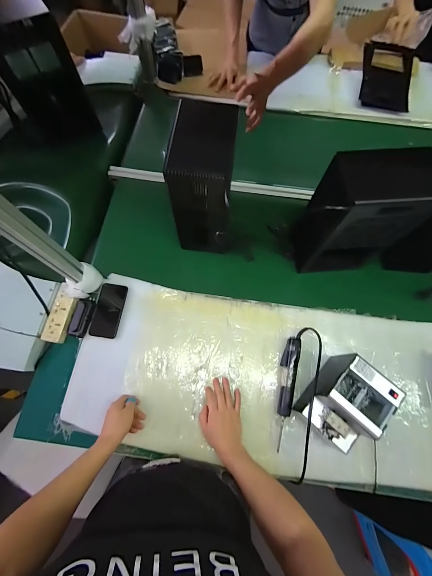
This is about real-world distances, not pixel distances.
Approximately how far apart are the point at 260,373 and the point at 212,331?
0.18m

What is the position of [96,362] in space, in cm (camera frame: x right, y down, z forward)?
(-32.9, 20.6, 68.3)

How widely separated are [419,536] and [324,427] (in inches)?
28.31

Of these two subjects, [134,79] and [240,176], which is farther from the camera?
[134,79]

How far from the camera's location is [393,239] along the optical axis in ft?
2.07

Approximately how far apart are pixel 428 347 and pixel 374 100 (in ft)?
3.44

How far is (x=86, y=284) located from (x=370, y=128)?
0.91 metres

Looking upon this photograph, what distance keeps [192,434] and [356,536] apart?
3.545 ft

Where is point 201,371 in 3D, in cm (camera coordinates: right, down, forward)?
(-4.0, 22.8, 67.8)

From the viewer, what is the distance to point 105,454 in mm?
493

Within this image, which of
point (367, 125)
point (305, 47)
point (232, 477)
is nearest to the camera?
point (232, 477)

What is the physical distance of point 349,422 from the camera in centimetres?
55.0

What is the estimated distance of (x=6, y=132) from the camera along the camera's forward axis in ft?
3.07

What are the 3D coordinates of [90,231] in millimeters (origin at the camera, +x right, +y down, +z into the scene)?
(-433, -195, 854)

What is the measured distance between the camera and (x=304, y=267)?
767 mm

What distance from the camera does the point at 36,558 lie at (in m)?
0.35

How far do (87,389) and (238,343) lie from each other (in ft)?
1.40

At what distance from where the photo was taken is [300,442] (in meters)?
0.61

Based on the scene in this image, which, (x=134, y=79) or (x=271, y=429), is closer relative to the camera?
(x=271, y=429)

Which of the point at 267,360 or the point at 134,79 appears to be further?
the point at 134,79

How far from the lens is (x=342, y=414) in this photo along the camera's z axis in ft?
1.82

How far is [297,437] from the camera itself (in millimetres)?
621

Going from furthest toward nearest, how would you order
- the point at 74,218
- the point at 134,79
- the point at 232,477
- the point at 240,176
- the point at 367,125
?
1. the point at 134,79
2. the point at 240,176
3. the point at 74,218
4. the point at 367,125
5. the point at 232,477
